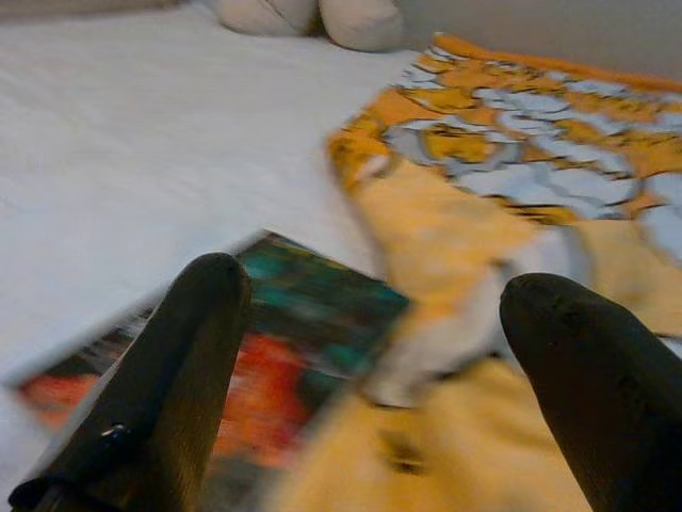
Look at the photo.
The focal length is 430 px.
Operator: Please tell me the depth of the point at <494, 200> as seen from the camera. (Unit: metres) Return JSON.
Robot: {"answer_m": 0.430}
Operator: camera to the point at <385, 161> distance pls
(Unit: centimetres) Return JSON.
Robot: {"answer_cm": 40.7}
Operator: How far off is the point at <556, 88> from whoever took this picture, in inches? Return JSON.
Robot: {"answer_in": 33.6}
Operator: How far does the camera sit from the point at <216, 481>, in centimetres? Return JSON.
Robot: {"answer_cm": 18.7}
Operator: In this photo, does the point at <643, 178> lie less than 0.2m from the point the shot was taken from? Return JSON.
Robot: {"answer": false}
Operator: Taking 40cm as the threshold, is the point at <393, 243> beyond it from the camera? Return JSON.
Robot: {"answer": false}
